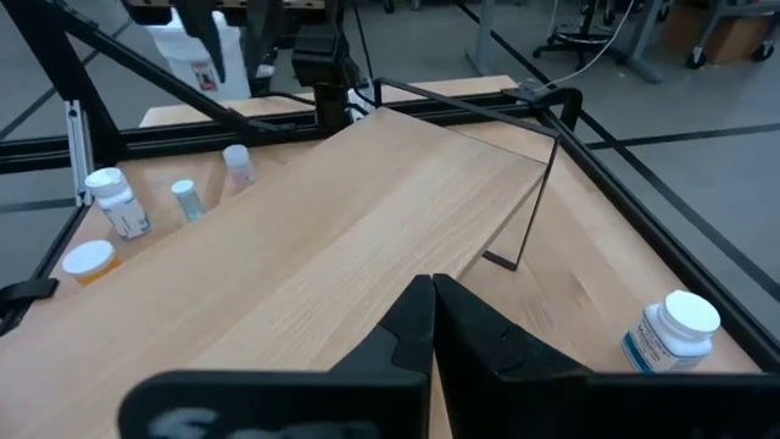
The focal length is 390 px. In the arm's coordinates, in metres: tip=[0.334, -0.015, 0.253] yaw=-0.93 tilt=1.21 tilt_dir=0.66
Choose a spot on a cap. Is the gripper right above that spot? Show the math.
Cap: at (90, 256)
Spot straight below the gripper: below the image
Offset right in the image ≈ -0.323 m
Offset up in the image ≈ 0.200 m
Image right, in the arm's axes = (cos(yaw), sin(yaw)) = (cos(-0.93), sin(-0.93)) = (0.598, -0.802)
Image up, in the arm's axes = (-sin(yaw), cos(yaw)) = (0.802, 0.598)
Move = offset right × image right + offset up × image up = -0.323 × (0.598, -0.802) + 0.200 × (0.802, 0.598) = (-0.033, 0.379) m
Goal = tip + move = (0.334, -0.015) + (-0.033, 0.379) = (0.301, 0.364) m
Length of the move = √((-0.033)² + 0.379²) = 0.380 m
Lined up (within 0.02 m)? 0.380 ≥ 0.02, so no
